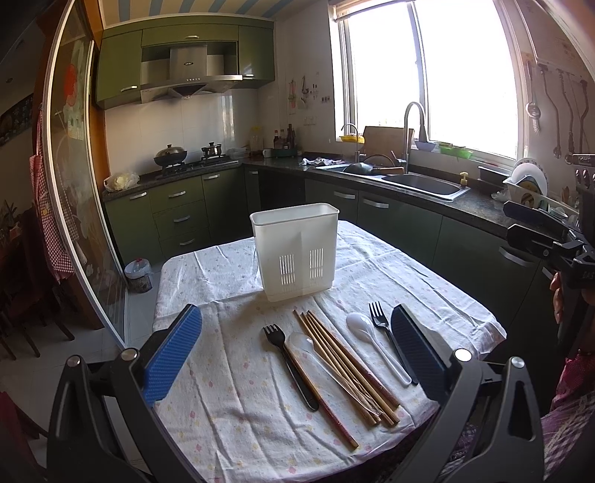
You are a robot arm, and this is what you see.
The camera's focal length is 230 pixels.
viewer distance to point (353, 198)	40in
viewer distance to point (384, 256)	21in
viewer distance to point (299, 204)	55in
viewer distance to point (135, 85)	48in
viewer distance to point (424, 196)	29in
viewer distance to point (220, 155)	80in
